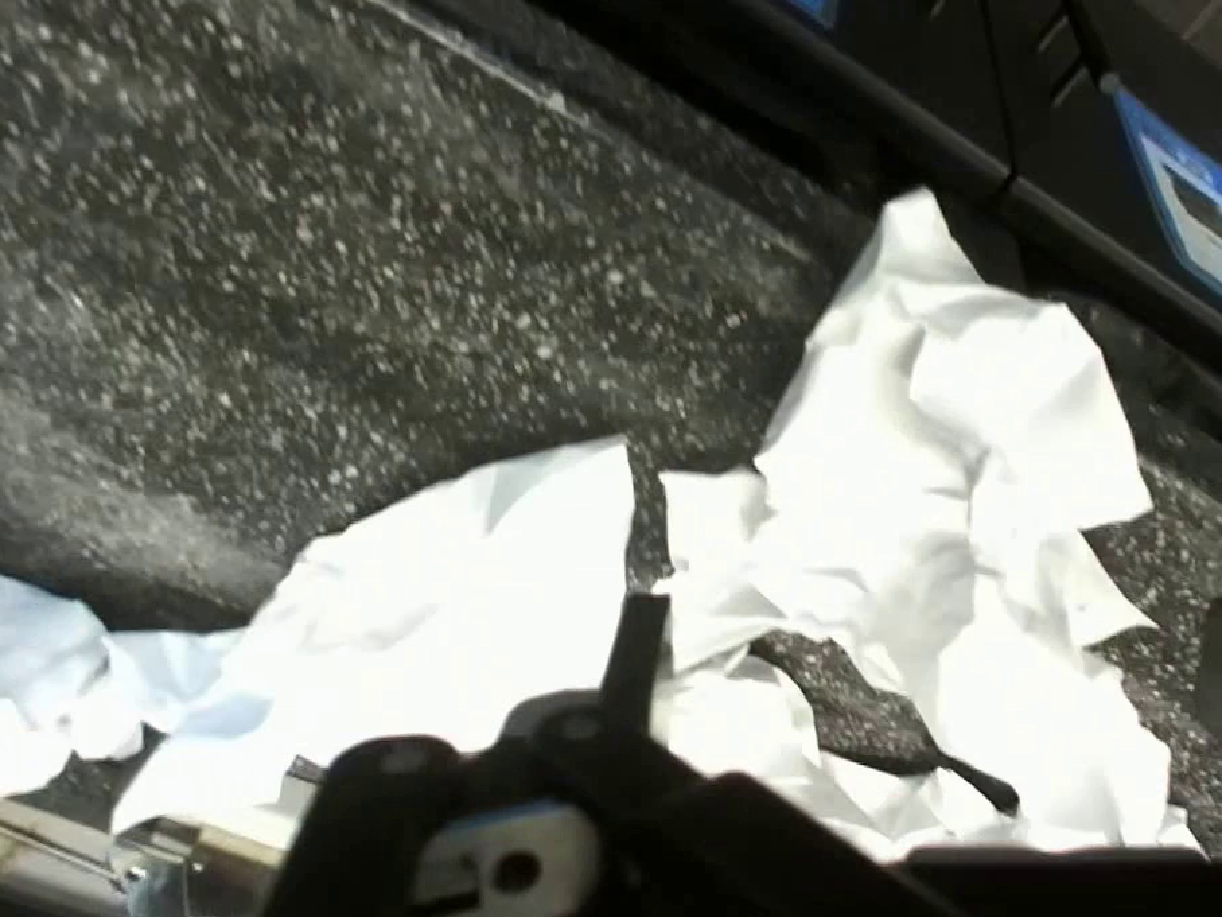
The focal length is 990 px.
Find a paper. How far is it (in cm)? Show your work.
Location: (888, 543)
Edge pixels: (669, 537), (1140, 514)
Size in pixels = sqrt((1140 - 669)^2 + (537 - 514)^2) = 472 px
Real size: about 12.3 cm
Depth = focal length * real size / size in pixels = 990 * 12.3 / 472 = 25.8 cm
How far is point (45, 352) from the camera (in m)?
0.281
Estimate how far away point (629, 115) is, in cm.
22.6
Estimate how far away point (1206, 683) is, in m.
0.160
